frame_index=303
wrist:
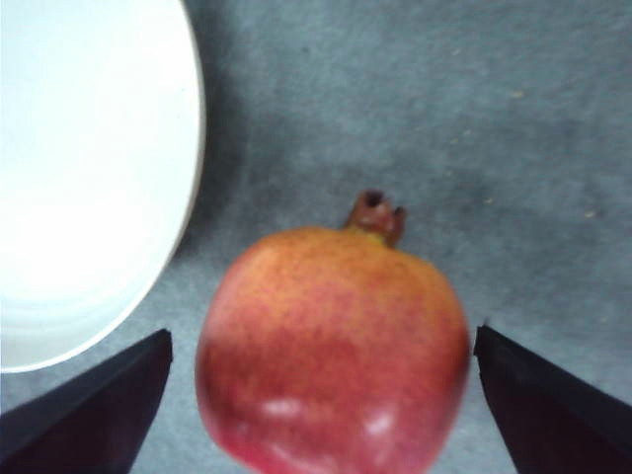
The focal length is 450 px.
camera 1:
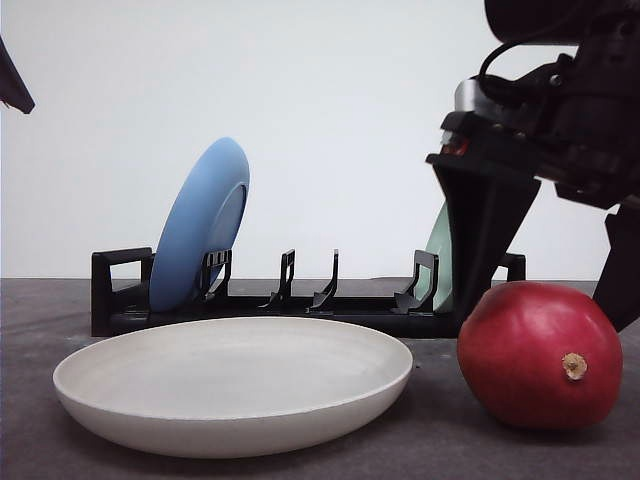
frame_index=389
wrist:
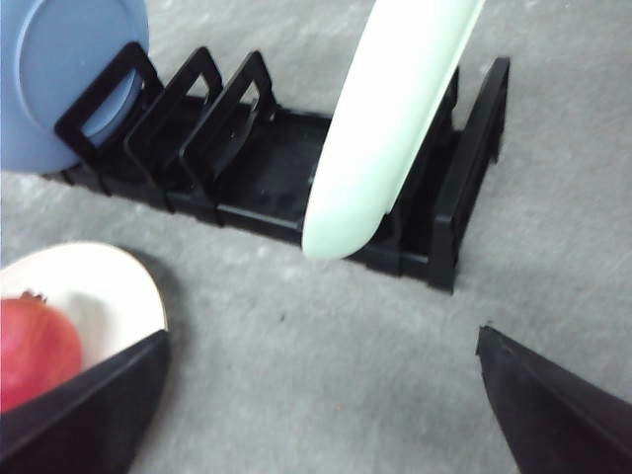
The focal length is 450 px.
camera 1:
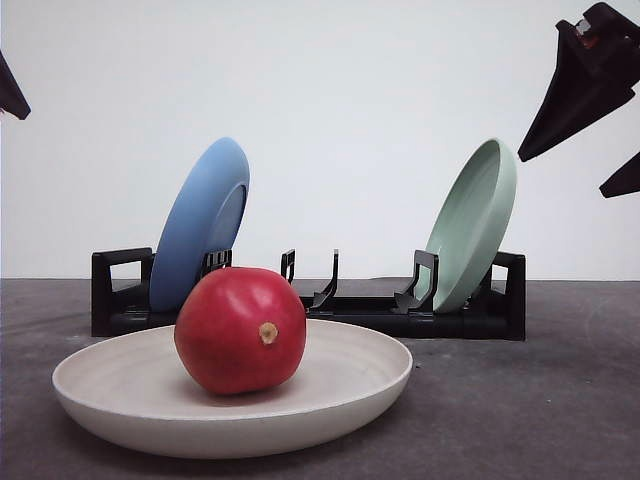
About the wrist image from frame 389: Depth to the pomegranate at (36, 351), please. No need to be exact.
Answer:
258 millimetres.
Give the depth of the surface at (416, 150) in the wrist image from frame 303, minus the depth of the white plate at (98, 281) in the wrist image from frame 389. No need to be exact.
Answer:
-180 millimetres.
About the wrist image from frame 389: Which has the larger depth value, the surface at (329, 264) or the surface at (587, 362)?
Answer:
The surface at (329, 264).
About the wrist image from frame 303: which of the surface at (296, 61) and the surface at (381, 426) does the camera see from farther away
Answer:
The surface at (296, 61).
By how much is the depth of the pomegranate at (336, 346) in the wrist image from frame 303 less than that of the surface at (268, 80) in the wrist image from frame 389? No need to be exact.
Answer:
245 millimetres.
